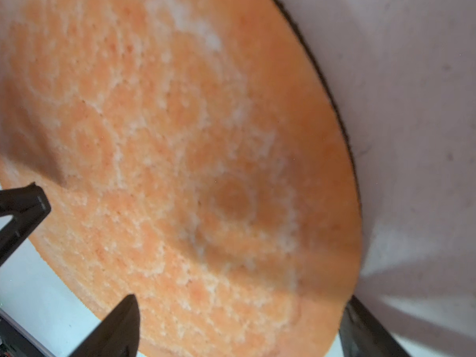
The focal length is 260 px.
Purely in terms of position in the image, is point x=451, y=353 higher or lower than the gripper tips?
In the image, point x=451, y=353 appears lower than the gripper tips.
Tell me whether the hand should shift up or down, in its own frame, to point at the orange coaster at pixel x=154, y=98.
In the tool frame, pointing straight at the orange coaster at pixel x=154, y=98 requires the gripper to move up.
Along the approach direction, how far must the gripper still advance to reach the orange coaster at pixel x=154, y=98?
Ignoring sideways offset, the orange coaster at pixel x=154, y=98 is ahead of the fingertips along the approach axis by 0.021 m.
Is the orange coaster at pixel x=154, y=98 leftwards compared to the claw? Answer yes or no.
Yes
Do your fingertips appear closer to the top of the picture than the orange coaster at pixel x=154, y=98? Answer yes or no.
No.
